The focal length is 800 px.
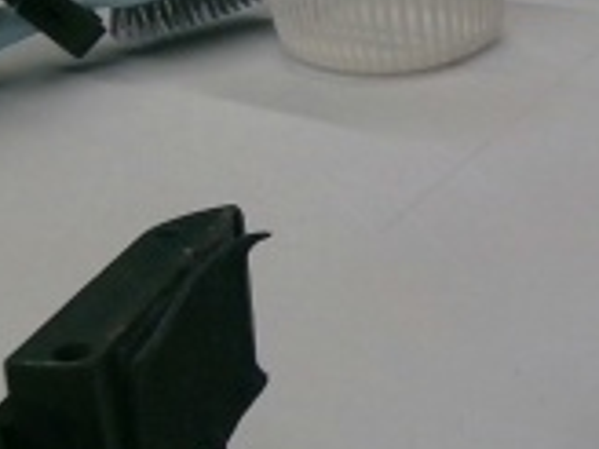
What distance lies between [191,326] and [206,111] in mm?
324

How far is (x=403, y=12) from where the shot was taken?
1.214 feet

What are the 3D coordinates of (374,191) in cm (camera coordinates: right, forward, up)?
(2.9, 30.1, 1.2)

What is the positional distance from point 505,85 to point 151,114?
0.563 feet

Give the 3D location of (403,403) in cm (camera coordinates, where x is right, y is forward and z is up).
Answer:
(2.7, 20.5, -4.7)

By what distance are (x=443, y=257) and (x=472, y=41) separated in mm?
171

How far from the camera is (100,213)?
1.080ft

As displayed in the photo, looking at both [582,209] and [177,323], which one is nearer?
[177,323]

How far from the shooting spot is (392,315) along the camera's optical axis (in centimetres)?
23.7

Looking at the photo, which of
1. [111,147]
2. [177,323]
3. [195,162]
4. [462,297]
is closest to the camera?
[177,323]

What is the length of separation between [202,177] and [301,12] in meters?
0.11

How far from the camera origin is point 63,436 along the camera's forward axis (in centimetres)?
7.1

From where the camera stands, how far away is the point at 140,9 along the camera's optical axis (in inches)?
18.40

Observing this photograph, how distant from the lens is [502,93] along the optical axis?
0.35 m

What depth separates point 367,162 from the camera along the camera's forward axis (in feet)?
1.06

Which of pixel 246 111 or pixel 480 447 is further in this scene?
pixel 246 111

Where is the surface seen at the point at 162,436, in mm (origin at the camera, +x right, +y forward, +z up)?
(-12, 78, -20)

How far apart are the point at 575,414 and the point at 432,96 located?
206 mm

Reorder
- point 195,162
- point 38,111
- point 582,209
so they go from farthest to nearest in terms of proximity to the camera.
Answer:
point 38,111
point 195,162
point 582,209

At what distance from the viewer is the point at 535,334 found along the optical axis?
215 millimetres

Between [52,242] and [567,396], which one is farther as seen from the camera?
[52,242]

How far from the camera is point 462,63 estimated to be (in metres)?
0.39

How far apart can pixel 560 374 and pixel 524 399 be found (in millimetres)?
13
